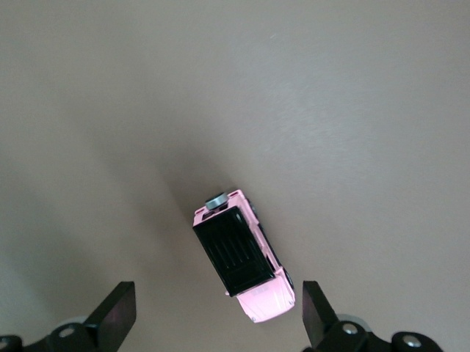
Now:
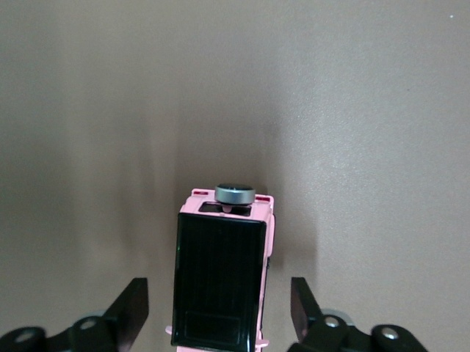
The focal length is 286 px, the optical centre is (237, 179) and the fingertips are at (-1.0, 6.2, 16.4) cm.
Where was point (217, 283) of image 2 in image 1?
[233, 250]
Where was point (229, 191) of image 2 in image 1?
[212, 201]
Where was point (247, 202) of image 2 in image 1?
[225, 201]
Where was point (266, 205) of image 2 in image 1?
[237, 196]
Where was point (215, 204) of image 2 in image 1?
[209, 212]
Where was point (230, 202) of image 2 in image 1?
[216, 206]
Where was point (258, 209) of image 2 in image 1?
[232, 201]
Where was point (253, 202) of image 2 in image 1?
[228, 199]
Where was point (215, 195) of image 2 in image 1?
[207, 207]
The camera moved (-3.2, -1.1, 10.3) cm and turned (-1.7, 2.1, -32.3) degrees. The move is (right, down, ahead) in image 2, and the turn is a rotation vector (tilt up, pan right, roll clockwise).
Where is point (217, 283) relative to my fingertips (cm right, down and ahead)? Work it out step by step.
Same point in image 1: (233, 250)
Lens distortion: small
With the camera's turn undone = (233, 250) rotated by (1.7, -2.1, 32.3) degrees = (188, 226)
Shift in y = 226 − 283 = -57 px
Pixels from centre = 226 − 179 = 47 px
Depth = (focal length × move down − pixels from centre × move ahead) ÷ shift = (286 × (-1.1) − 47 × 10.3) ÷ (-57) = (-314.6 − 484.1) ÷ (-57) = -798.7 ÷ (-57) = 14.0 cm
Right of the camera = (x − centre x) × depth ÷ focal length = (217 − 237) × 14.0 ÷ 286 = -1.0 cm
Down from the camera = (y − centre y) × depth ÷ focal length = (283 − 179) × 14.0 ÷ 286 = 5.1 cm
Offset = (right, down, depth) − fingertips = (-1.0, 5.1, 14.0) − (-1.0, 6.2, 16.4) = (0.0, -1.1, -2.4) cm
Would closing now pinch that exact spot? maybe
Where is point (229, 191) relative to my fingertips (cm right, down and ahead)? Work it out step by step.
Same point in image 1: (212, 201)
Lens distortion: small
With the camera's turn undone = (212, 201) rotated by (1.7, -2.1, 32.3) degrees = (196, 173)
Shift in x = 196 − 229 = -33 px
Pixels from centre = 196 − 237 = -41 px
Depth = (focal length × move right − pixels from centre × move ahead) ÷ shift = (286 × (-3.2) − (-41) × 10.3) ÷ (-33) = (-915.2 − (-422.3)) ÷ (-33) = -492.9 ÷ (-33) = 14.9 cm
Right of the camera = (x − centre x) × depth ÷ focal length = (229 − 237) × 14.9 ÷ 286 = -0.4 cm
Down from the camera = (y − centre y) × depth ÷ focal length = (191 − 179) × 14.9 ÷ 286 = 0.6 cm
Offset = (right, down, depth) − fingertips = (-0.4, 0.6, 14.9) − (-1.0, 6.2, 16.4) = (0.6, -5.6, -1.5) cm
Would closing now pinch that exact spot? no
